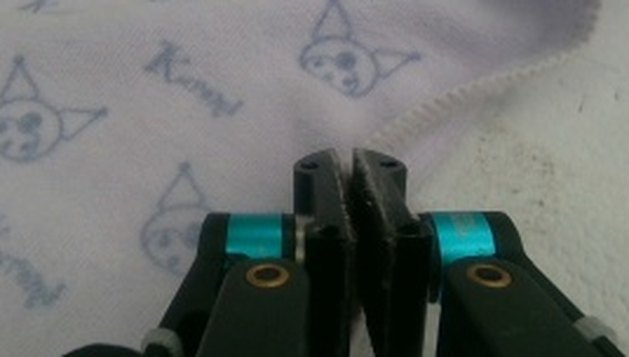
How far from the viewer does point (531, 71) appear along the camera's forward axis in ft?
0.410

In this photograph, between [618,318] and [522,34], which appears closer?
[618,318]

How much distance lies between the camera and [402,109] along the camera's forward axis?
0.114m

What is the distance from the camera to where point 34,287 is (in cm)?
9.6

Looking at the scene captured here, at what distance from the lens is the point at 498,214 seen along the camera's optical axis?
3.22 inches

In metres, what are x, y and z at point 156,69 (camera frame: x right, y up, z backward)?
(-0.040, 0.027, -0.126)

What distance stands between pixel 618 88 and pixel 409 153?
6.6 cm

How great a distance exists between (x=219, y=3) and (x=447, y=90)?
2.61 inches

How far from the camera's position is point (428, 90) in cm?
11.8

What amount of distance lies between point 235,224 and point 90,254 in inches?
1.43

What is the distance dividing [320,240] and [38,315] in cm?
5.7

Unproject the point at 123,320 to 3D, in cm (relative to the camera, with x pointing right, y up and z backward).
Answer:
(-3.6, -2.7, -9.4)

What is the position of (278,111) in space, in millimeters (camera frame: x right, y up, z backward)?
(-9, 15, -118)

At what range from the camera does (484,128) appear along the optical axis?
125mm

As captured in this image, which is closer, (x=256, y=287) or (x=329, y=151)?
(x=256, y=287)

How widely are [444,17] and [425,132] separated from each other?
3.9 cm

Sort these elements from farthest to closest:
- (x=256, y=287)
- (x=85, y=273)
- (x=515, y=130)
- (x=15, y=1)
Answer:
1. (x=15, y=1)
2. (x=515, y=130)
3. (x=85, y=273)
4. (x=256, y=287)

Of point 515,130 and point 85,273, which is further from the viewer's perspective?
point 515,130

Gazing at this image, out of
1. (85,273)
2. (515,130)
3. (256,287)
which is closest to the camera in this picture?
(256,287)

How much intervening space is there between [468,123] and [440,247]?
1.96 inches

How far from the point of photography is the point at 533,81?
0.421 ft

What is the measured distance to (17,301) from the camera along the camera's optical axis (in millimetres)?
94

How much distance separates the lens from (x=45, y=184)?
0.356 feet
